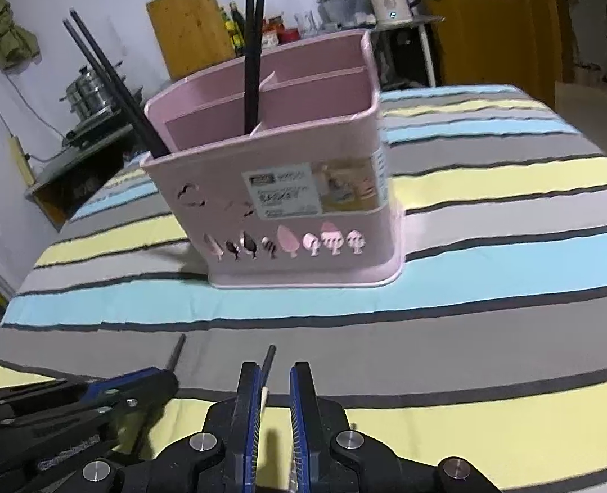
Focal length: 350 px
Query: Which is nearer in depth, point (140, 343) or point (16, 297)?
Result: point (140, 343)
Query: Which of point (8, 141) or point (318, 3) is the shorter distance from the camera?
Result: point (8, 141)
Query: Estimate the distance between the camera and point (493, 197). Roughly is fine.
Result: approx. 241 mm
Query: How much distance lies between point (8, 141) and point (16, 297), point to point? Roughly is fine.
Result: approx. 1188 mm
Query: Range to point (305, 7)? Roughly is fine.
Result: approx. 1350 mm
